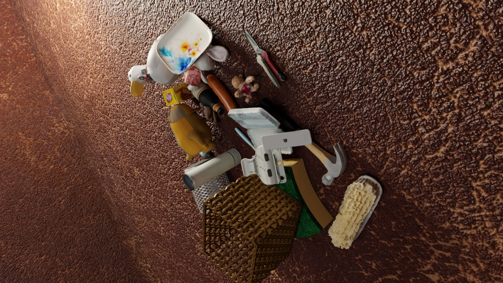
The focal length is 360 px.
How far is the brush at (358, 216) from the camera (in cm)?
103.6
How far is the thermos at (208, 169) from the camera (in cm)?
129.2
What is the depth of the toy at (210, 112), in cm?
132.9
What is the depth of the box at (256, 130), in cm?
113.9
